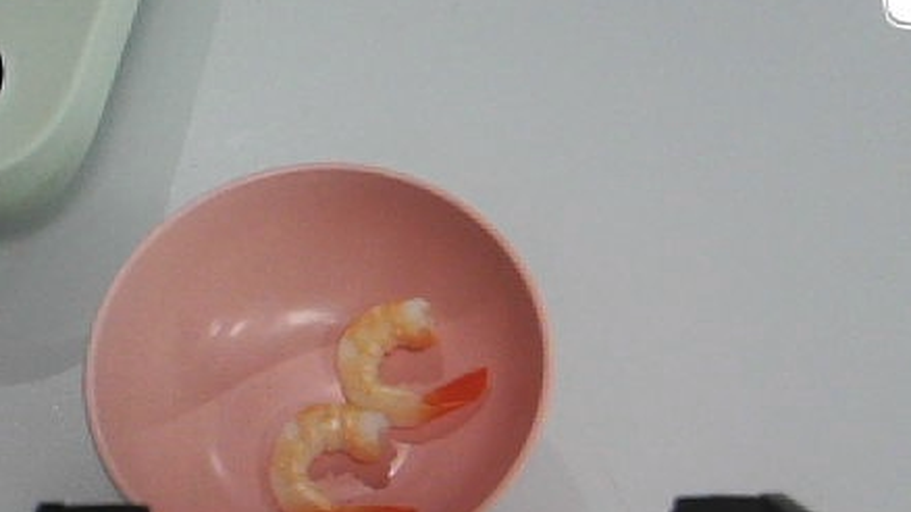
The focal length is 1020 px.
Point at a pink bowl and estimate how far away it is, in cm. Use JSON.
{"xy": [219, 323], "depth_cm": 34.0}
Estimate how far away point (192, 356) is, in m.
0.33
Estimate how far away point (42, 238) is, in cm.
38.8
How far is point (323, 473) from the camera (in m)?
0.33
